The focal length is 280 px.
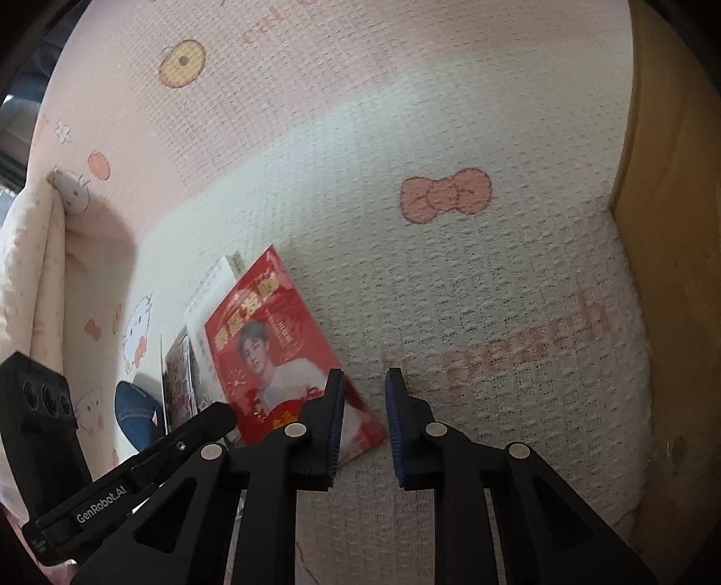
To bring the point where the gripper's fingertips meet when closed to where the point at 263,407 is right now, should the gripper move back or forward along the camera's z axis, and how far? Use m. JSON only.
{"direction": "forward", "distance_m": 0.024}

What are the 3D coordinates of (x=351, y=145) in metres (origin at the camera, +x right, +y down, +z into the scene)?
(-0.009, -0.137, 0.213)

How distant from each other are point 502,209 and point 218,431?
21.8cm

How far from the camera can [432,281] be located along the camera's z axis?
0.152m

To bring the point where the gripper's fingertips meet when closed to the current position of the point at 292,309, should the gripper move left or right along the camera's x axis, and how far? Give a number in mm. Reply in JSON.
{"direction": "left", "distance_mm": 43}

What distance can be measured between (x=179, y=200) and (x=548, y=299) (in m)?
0.414

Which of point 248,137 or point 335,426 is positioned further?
point 248,137

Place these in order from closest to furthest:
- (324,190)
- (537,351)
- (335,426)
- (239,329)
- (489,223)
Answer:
(335,426) < (537,351) < (489,223) < (239,329) < (324,190)

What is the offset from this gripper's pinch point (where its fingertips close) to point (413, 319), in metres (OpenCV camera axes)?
(0.027, -0.027, 0.022)

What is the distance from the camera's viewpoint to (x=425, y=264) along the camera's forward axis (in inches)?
6.20

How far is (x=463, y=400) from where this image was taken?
0.418ft

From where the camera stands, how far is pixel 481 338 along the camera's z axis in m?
0.132

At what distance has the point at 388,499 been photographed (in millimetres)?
126

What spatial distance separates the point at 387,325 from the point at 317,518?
0.444 ft

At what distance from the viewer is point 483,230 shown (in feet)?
0.479

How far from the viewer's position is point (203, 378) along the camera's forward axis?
0.624 ft

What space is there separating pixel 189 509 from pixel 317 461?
40 millimetres

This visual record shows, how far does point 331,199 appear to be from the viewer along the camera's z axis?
20.5cm

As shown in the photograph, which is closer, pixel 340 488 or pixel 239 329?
pixel 340 488

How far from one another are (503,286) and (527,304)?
1.7 cm

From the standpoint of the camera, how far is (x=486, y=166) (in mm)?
155

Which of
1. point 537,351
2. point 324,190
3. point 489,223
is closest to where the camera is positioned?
point 537,351

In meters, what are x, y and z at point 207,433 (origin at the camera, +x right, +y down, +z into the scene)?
(-0.091, 0.077, 0.132)

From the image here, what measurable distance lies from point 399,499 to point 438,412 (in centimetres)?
5.6

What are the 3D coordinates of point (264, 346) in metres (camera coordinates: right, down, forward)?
(-0.060, 0.027, 0.163)

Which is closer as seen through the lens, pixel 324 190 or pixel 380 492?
pixel 380 492

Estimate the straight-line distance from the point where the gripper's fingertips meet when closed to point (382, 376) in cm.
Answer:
2.3
